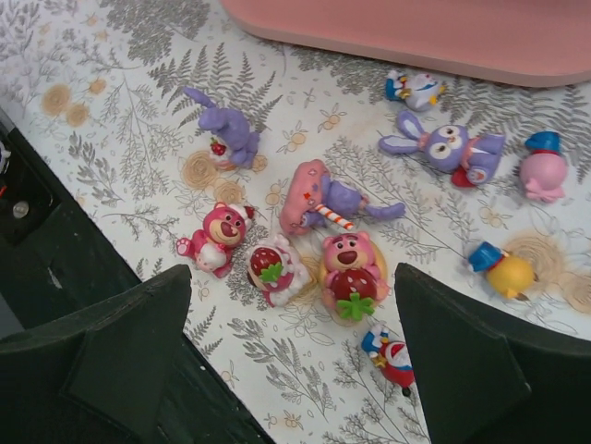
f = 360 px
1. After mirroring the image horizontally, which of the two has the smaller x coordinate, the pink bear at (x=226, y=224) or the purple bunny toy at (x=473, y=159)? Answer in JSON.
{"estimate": "the purple bunny toy"}
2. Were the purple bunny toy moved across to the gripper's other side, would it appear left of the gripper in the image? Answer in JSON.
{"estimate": "yes"}
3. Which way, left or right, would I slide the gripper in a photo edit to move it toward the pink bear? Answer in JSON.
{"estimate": "left"}
